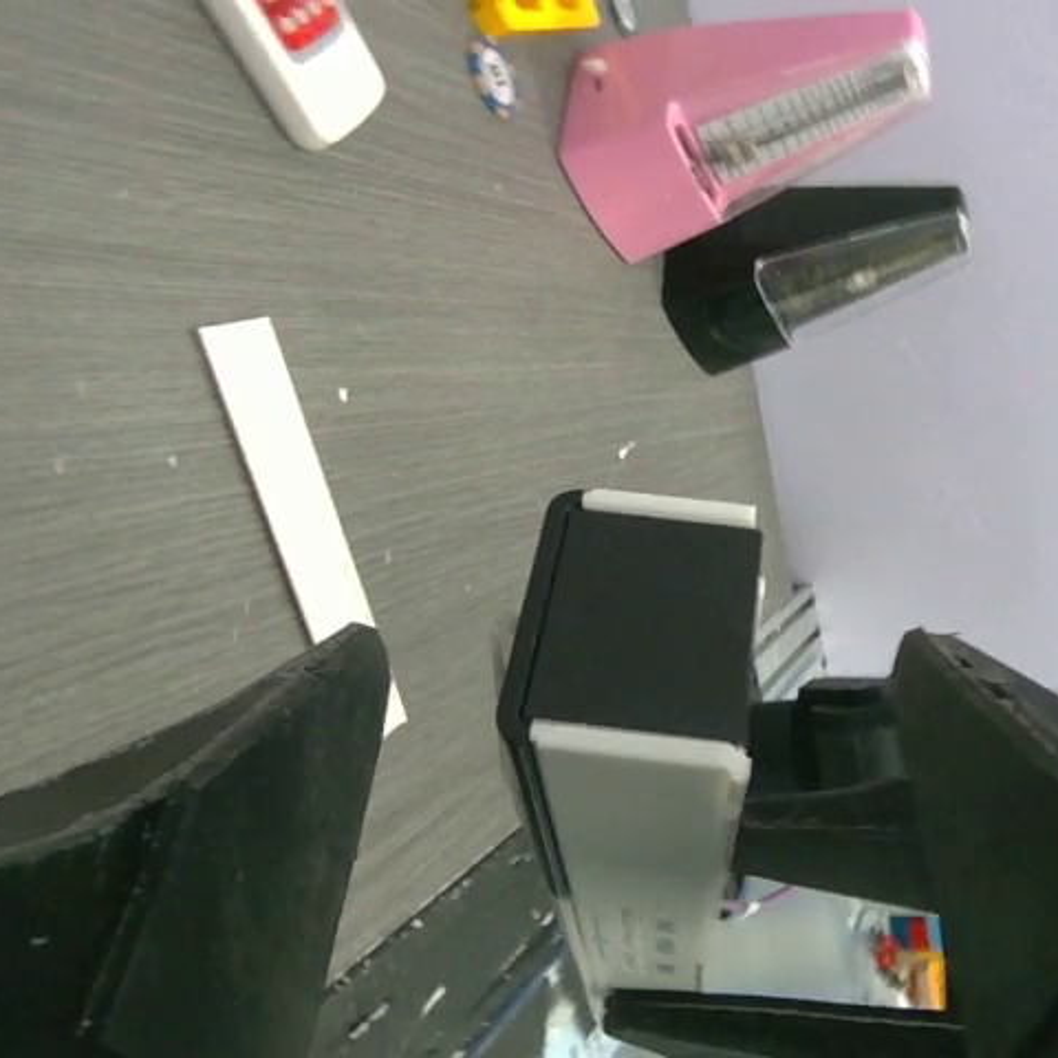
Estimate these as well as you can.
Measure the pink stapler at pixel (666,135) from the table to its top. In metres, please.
about 0.187 meters
